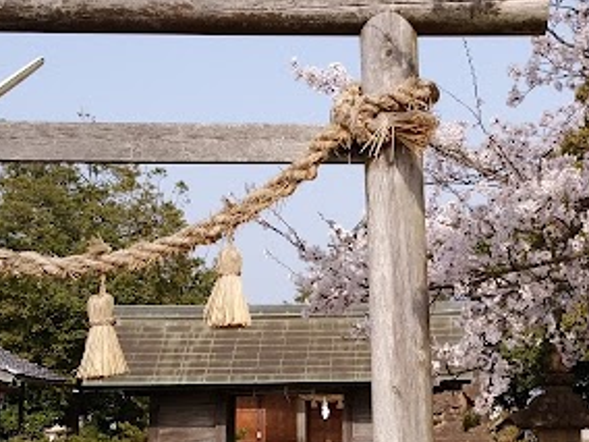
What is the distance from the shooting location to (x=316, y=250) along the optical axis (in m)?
10.7

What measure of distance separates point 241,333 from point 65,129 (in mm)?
12616

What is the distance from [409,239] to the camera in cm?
557

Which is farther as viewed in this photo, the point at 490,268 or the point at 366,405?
the point at 366,405

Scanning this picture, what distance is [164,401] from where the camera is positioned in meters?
17.5

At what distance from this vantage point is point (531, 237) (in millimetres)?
9847

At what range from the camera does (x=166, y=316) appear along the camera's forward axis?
18801 mm

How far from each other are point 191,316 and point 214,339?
0.89 m

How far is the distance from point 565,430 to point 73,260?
6251mm

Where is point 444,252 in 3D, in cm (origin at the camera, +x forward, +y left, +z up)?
(942, -126, -26)

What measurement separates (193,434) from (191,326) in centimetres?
198

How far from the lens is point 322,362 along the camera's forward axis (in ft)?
58.4

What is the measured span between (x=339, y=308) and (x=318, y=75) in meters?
2.16

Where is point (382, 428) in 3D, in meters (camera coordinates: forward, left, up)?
(5.40, -0.42, -1.00)

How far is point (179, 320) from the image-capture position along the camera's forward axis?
1879 centimetres

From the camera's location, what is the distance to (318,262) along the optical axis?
1057cm

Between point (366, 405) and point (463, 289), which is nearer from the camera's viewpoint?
point (463, 289)

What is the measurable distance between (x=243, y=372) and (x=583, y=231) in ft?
31.7

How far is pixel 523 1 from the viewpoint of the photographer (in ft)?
18.4

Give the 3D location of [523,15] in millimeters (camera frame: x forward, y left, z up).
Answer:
(5593, -1140, 1020)
